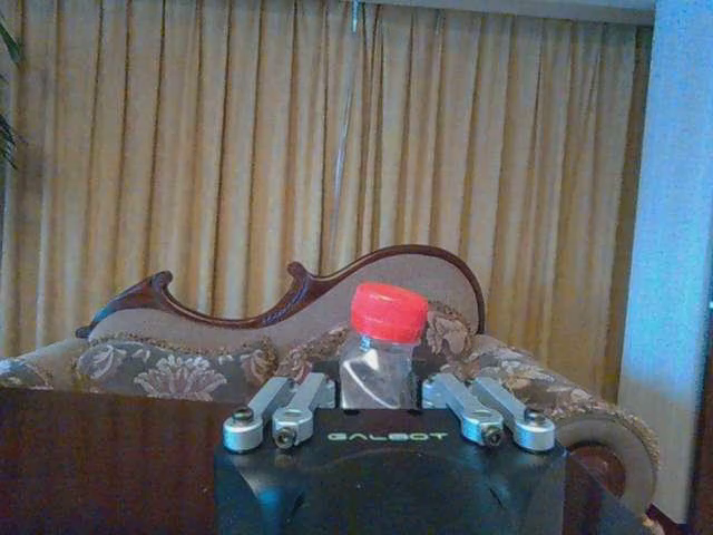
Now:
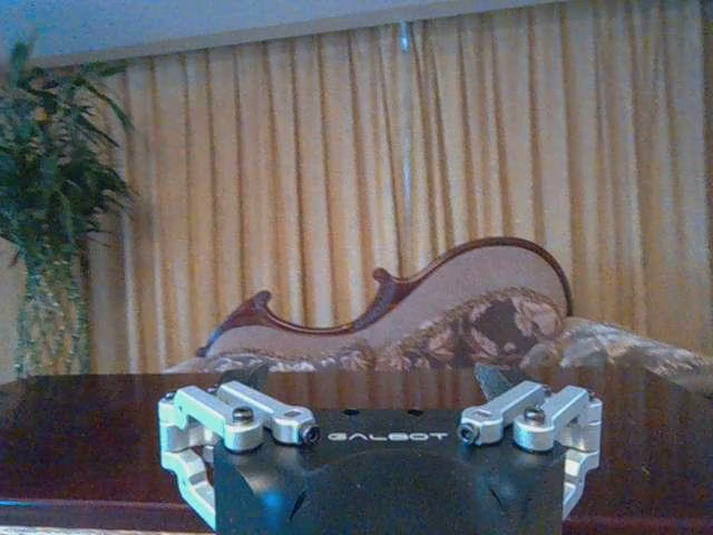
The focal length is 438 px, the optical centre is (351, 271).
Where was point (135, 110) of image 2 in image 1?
[32, 39]
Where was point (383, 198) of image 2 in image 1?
[311, 187]
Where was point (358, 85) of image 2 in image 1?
[299, 60]
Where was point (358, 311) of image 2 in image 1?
[268, 305]
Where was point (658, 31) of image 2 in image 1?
[597, 65]
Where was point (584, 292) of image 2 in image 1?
[497, 308]
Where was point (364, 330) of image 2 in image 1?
[272, 327]
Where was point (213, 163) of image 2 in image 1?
[125, 118]
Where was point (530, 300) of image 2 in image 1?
[444, 316]
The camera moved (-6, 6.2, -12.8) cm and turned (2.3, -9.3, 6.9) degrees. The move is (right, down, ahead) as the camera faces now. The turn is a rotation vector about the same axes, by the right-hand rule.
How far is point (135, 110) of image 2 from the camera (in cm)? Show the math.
Same point in image 1: (32, 39)
Lens distortion: small
Without the rotation = (32, 39) rotated by (-2.3, 9.3, -6.9) degrees = (114, 113)
Parallax in x = 114 − 135 = -21 px
Pixels from centre = 114 − 351 = -237 px
Depth = (focal length × move right − pixels from centre × move ahead) ÷ parallax = (438 × (-6) − (-237) × (-12.8)) ÷ (-21) = (-2628 − 3033.6) ÷ (-21) = -5661.6 ÷ (-21) = 269.6 cm
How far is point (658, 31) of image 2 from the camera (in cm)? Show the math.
Same point in image 1: (597, 65)
Lens distortion: small
Without the rotation = (597, 65) rotated by (-2.3, 9.3, -6.9) degrees = (665, 30)
Parallax in x = 665 − 658 = 7 px, too small to triangulate
Depth ≈ 231.0 cm
